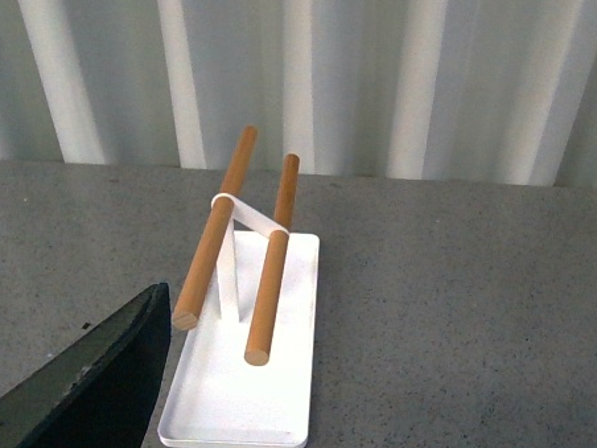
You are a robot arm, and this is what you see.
Query: Is point (316, 234) in excess of 0.3 meters from the lens?
Result: Yes.
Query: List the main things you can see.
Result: Stand with two rods, dark surface, pale curtain, black gripper part
Query: Length of the straight line joining point (11, 323) and point (17, 442) (metres)? Tell me briefly.
Result: Roughly 0.474 meters.
Query: Is point (98, 394) located more distant from the camera compared to the white rack located at (242, 399)?
Result: No.
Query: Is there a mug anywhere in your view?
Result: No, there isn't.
Query: Nearer to camera: point (452, 220), or point (17, 442)? Tell me briefly.
Result: Point (17, 442) is in front.
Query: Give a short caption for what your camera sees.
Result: White stand with two brown rods on a dark grey surface
